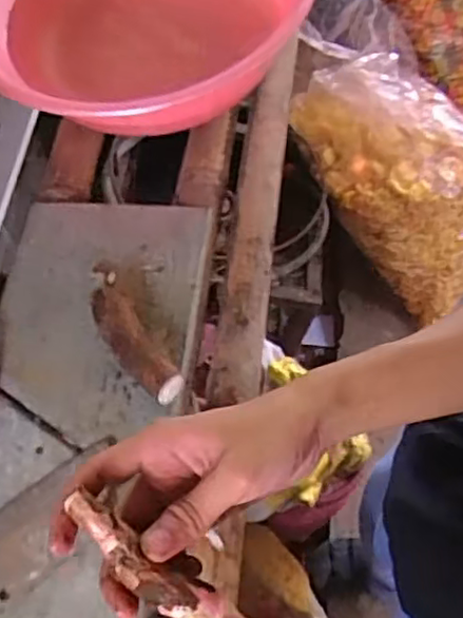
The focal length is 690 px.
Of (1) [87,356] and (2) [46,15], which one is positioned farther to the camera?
(2) [46,15]

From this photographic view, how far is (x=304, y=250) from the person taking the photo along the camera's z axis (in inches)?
56.13

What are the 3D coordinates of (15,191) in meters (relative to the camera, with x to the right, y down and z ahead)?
(-0.492, -0.273, 1.658)

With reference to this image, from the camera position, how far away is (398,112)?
1.347 meters

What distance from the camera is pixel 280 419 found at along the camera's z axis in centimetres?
38.9

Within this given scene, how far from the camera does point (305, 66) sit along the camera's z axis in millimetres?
1454

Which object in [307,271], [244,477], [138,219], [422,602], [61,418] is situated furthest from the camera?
[307,271]

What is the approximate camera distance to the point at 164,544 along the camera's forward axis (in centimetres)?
36.0

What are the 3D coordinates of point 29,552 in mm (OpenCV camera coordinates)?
(-168, 205, 610)

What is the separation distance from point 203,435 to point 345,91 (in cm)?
105.9

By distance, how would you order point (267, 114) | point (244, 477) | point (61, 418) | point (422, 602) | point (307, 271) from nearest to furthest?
point (244, 477), point (422, 602), point (61, 418), point (267, 114), point (307, 271)

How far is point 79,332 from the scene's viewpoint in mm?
716

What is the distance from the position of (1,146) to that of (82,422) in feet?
3.628

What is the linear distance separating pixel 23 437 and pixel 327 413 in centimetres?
36.9

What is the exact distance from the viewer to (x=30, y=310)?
73.1 centimetres

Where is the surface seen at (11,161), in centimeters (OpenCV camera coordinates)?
(-48.9, -33.2, 161.6)

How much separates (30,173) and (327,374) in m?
1.402

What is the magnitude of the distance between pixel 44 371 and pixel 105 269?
0.121 metres

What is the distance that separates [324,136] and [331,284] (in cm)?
38.9

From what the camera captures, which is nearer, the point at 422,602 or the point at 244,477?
the point at 244,477

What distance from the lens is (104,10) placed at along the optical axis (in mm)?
941

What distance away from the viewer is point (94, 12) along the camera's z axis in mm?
939

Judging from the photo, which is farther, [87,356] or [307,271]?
[307,271]
